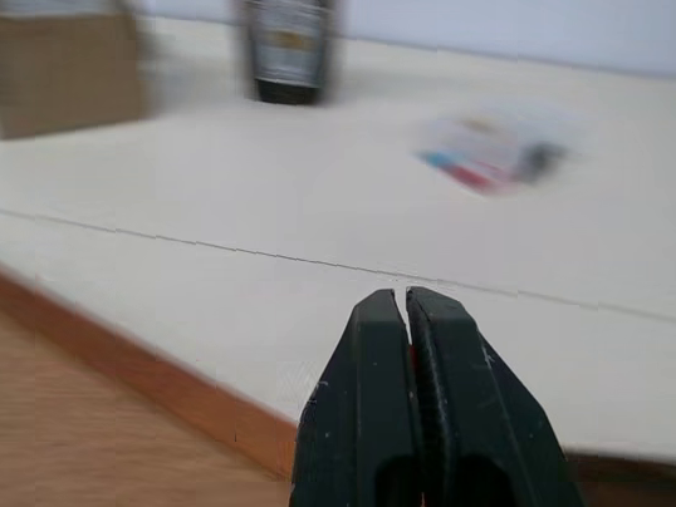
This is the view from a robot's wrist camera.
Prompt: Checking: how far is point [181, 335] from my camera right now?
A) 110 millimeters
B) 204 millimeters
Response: B

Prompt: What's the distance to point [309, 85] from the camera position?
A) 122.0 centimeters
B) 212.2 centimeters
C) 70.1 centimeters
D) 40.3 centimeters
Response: D

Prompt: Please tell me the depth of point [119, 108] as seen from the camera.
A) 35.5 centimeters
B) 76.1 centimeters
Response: A

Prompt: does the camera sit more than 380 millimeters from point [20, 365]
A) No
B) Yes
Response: A

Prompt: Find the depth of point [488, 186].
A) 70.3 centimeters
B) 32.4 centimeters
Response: B

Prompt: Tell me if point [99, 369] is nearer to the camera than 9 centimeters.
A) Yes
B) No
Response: B

